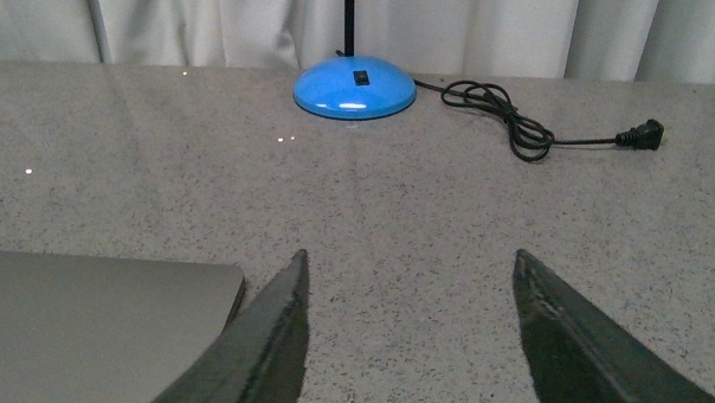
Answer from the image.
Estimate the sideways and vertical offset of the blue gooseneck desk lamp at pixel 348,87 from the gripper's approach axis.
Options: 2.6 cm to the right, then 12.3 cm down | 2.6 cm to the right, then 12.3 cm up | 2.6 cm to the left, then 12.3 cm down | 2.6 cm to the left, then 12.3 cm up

2.6 cm to the left, then 12.3 cm down

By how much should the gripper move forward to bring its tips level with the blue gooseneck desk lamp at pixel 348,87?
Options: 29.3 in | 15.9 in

15.9 in

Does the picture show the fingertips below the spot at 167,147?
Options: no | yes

yes

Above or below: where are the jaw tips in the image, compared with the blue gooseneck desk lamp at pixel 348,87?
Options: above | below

below

